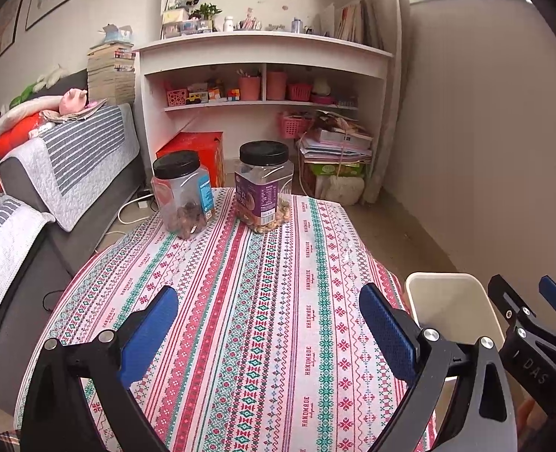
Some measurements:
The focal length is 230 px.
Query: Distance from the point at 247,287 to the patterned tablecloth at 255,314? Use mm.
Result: 53 mm.
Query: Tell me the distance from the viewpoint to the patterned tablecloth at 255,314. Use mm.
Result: 320 mm.
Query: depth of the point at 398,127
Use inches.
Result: 35.7 in.
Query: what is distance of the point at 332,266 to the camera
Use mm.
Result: 395 mm.
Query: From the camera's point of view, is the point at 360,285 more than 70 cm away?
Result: No.
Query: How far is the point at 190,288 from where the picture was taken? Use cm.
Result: 34.7 cm.
